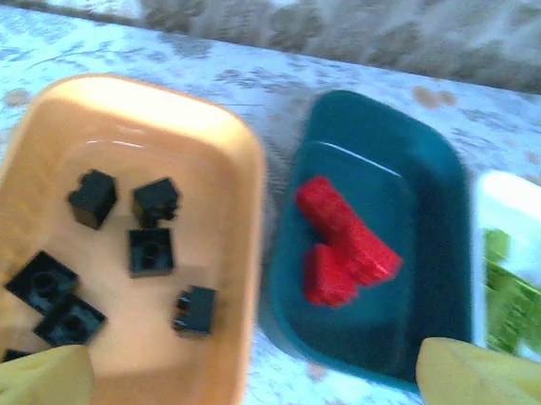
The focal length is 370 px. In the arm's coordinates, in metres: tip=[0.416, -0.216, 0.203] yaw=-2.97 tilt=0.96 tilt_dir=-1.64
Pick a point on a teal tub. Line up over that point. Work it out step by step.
Teal tub: pixel (433, 236)
Spot straight below the gripper: (169, 392)
Gap right in the picture ≈ 0.229 m
Gap up in the picture ≈ 0.132 m
Picture right, in the arm's axes = (cos(yaw), sin(yaw)) = (cos(-2.97), sin(-2.97)) = (-0.985, -0.171)
Picture up, in the arm's axes = (-sin(yaw), cos(yaw)) = (0.171, -0.985)
Move = gap right × picture right + gap up × picture up = 0.229 × (-0.985, -0.171) + 0.132 × (0.171, -0.985) = (-0.203, -0.169) m
Goal = tip + move = (0.416, -0.216) + (-0.203, -0.169) = (0.213, -0.385) m
Distance to move = √((-0.203)² + (-0.169)²) = 0.264 m
Lined up before moving (within 0.02 m)? 0.264 ≥ 0.02, so no
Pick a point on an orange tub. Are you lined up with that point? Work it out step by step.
Orange tub: pixel (244, 188)
Spot straight below the gripper: (169, 392)
Gap right in the picture ≈ 0.041 m
Gap up in the picture ≈ 0.145 m
Picture right, in the arm's axes = (cos(yaw), sin(yaw)) = (cos(-2.97), sin(-2.97)) = (-0.985, -0.171)
Picture up, in the arm's axes = (-sin(yaw), cos(yaw)) = (0.171, -0.985)
Move = gap right × picture right + gap up × picture up = 0.041 × (-0.985, -0.171) + 0.145 × (0.171, -0.985) = (-0.016, -0.150) m
Goal = tip + move = (0.416, -0.216) + (-0.016, -0.150) = (0.400, -0.366) m
Distance to move = √((-0.016)² + (-0.150)²) = 0.151 m
Lined up (within 0.02 m)? 0.151 ≥ 0.02, so no
